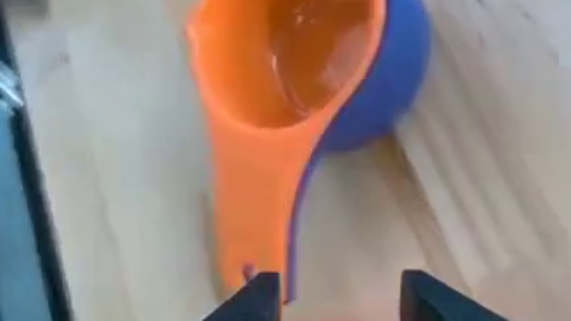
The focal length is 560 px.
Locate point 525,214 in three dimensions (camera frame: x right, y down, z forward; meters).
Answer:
(0.087, 0.020, 0.199)

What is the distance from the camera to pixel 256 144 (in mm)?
199

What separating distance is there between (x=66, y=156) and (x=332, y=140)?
0.725 ft

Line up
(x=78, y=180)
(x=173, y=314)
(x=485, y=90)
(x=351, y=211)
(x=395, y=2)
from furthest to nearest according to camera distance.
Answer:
(x=78, y=180) > (x=173, y=314) > (x=351, y=211) > (x=485, y=90) > (x=395, y=2)

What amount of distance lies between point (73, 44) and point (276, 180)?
0.766 ft

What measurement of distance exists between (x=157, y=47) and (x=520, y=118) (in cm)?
20.2

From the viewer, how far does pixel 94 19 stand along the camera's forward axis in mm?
357

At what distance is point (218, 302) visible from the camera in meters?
0.273

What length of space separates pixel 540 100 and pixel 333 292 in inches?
4.41

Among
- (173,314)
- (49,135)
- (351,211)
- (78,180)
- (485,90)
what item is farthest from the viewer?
(49,135)

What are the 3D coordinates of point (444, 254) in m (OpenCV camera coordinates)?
(0.062, 0.037, 0.213)

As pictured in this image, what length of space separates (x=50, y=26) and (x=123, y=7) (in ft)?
0.241

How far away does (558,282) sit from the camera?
0.622 ft

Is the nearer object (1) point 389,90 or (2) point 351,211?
(1) point 389,90

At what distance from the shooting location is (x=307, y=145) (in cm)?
18.7

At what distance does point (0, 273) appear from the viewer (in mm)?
1864

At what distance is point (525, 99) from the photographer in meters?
0.205

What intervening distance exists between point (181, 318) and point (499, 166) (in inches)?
6.85

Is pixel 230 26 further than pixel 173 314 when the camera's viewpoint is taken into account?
No

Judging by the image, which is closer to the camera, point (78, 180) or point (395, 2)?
point (395, 2)

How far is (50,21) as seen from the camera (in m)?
0.385

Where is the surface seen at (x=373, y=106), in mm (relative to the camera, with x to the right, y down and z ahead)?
(31, -19, 200)

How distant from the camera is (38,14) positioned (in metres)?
0.396
